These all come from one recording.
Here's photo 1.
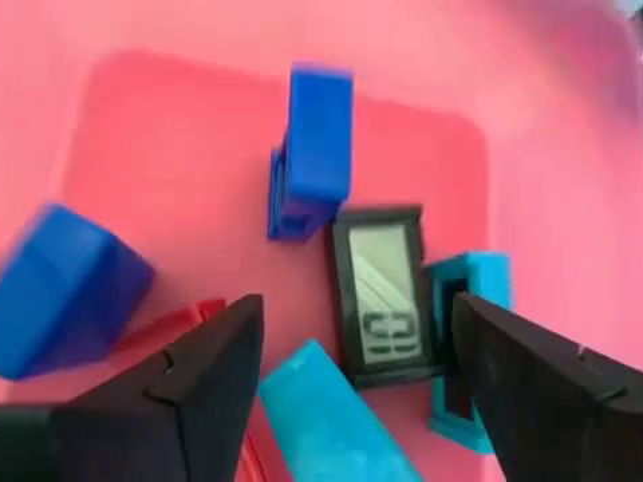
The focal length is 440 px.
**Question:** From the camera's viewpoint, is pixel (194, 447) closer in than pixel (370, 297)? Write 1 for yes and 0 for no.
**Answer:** 1

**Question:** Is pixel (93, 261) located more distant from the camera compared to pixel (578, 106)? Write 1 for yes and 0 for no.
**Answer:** 0

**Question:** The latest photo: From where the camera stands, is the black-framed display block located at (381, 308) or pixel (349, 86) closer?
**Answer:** pixel (349, 86)

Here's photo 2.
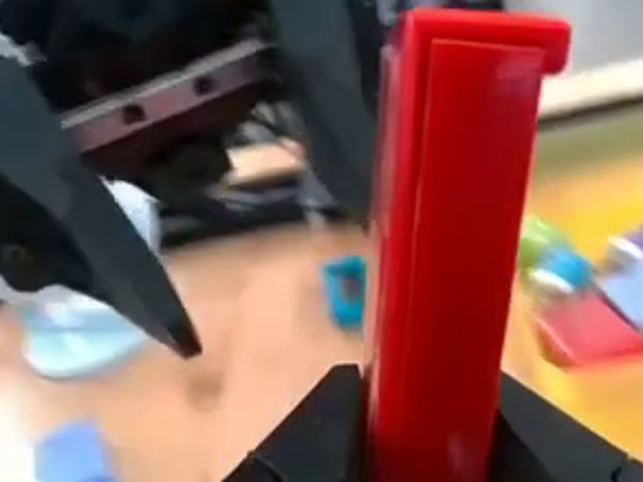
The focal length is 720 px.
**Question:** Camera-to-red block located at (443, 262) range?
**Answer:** 77 mm

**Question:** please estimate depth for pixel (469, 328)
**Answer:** 79 mm

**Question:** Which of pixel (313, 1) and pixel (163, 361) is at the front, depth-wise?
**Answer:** pixel (313, 1)

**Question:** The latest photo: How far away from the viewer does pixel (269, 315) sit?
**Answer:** 529 mm

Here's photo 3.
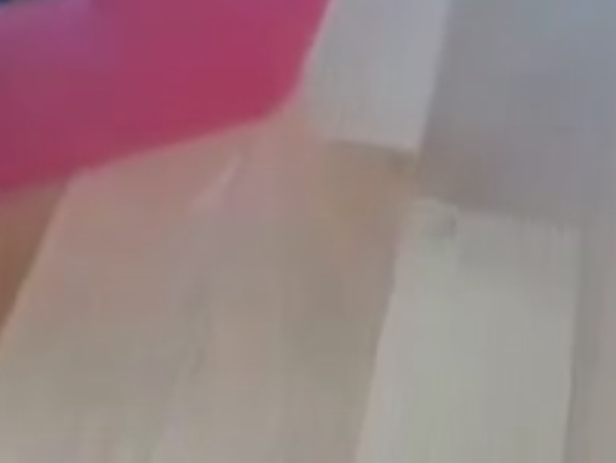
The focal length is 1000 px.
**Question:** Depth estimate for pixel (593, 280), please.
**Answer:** 275 mm

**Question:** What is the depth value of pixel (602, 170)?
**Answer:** 300 mm

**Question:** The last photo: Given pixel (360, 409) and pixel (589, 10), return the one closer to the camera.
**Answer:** pixel (360, 409)

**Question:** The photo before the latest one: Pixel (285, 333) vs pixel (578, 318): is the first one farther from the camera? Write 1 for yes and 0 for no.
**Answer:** 1

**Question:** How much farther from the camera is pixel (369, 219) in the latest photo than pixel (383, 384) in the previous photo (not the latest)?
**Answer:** 198 mm

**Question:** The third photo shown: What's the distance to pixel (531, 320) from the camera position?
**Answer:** 265 mm

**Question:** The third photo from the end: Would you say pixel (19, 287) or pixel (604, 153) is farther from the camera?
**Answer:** pixel (604, 153)

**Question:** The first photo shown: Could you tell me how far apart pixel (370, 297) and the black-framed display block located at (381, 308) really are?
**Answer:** 5 mm

